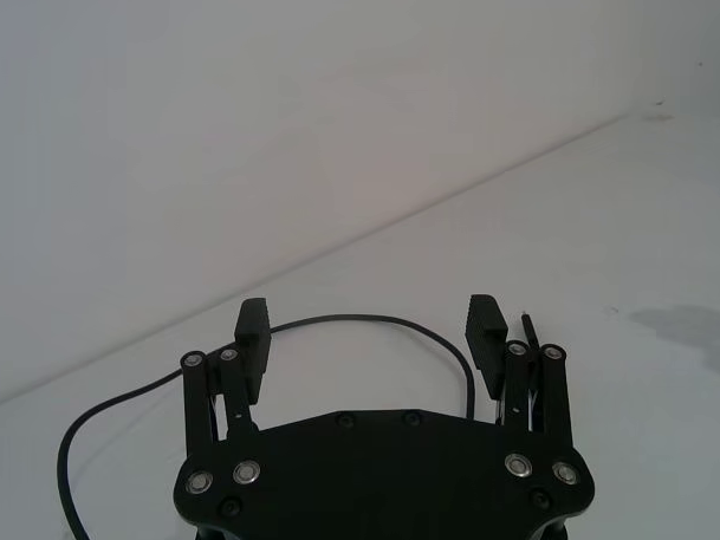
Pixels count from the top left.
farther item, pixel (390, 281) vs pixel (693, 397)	pixel (390, 281)
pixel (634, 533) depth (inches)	8.7
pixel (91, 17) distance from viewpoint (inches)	13.8
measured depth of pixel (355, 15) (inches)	17.6
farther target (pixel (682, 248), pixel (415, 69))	pixel (415, 69)
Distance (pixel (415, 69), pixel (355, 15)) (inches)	3.5
